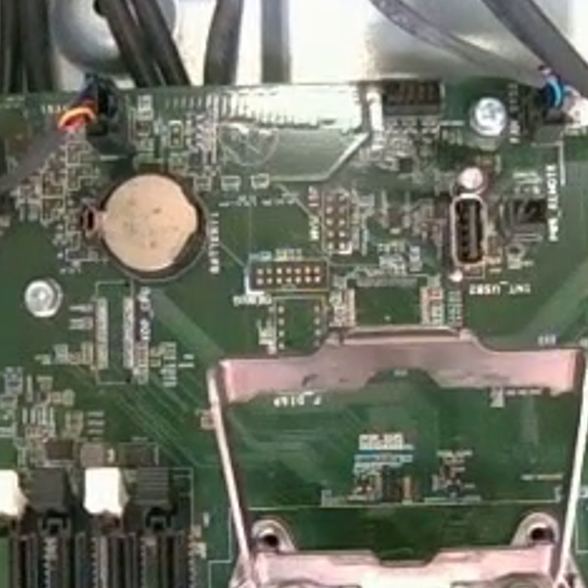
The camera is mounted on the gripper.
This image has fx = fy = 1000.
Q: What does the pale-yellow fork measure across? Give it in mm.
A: I'd need a view that shows the pale-yellow fork, and this one doesn't.
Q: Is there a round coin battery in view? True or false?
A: true
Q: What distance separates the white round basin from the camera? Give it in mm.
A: There isn't a white round basin in this view.
